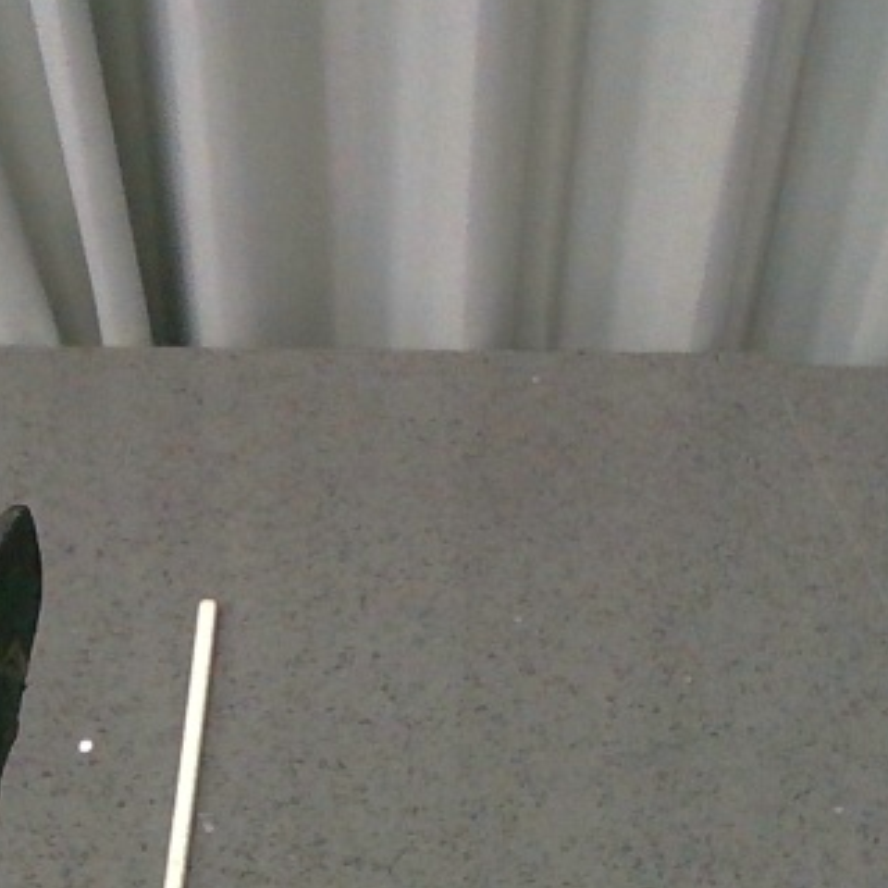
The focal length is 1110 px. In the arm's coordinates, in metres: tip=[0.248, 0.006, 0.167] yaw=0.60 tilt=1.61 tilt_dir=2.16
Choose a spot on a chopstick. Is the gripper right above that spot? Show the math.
Chopstick: pixel (184, 770)
Spot straight below the gripper: below the picture
Gap right in the picture ≈ -0.084 m
Gap up in the picture ≈ 0.194 m
Picture right, in the arm's axes = (cos(yaw), sin(yaw)) = (cos(0.60), sin(0.60)) = (0.825, 0.565)
Picture up, in the arm's axes = (-sin(yaw), cos(yaw)) = (-0.565, 0.825)
Move = gap right * picture right + gap up * picture up = -0.084 * (0.825, 0.565) + 0.194 * (-0.565, 0.825) = (-0.179, 0.113) m
Goal = tip + move = (0.248, 0.006) + (-0.179, 0.113) = (0.069, 0.119) m
Distance to move = sqrt((-0.179)^2 + 0.113^2) = 0.212 m
Lined up (within 0.02 m)? 0.212 >= 0.02, so no
